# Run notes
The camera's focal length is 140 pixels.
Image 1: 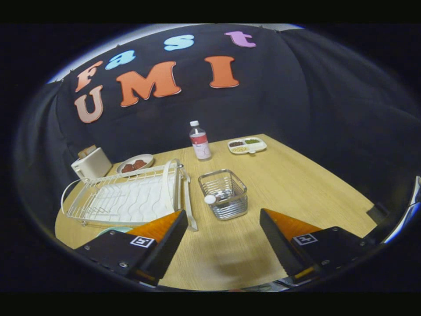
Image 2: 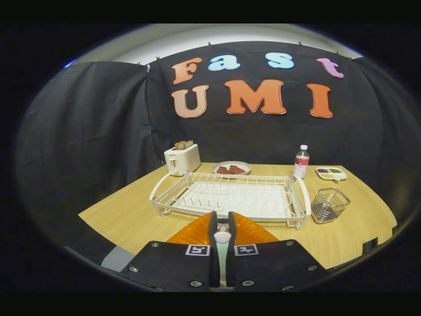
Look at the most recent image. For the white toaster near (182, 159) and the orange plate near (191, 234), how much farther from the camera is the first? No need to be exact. From the camera, the white toaster near (182, 159) is more distant than the orange plate near (191, 234) by 59 cm.
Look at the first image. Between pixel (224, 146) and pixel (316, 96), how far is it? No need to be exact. The vector from pixel (316, 96) to pixel (224, 146) has a length of 66 cm.
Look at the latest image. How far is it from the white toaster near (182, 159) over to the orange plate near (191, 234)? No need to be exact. In the real scene, the white toaster near (182, 159) and the orange plate near (191, 234) are separated by 61 cm, point to point.
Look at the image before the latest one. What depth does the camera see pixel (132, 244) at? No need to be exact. The scene depth at pixel (132, 244) is 7 cm.
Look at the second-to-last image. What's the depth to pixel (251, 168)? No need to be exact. Looking through the camera, pixel (251, 168) is about 44 cm away.
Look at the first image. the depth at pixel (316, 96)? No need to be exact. From the look of it, pixel (316, 96) is 59 cm from the camera.
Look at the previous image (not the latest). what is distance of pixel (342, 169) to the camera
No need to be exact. Measured from the camera, pixel (342, 169) is 58 cm away.
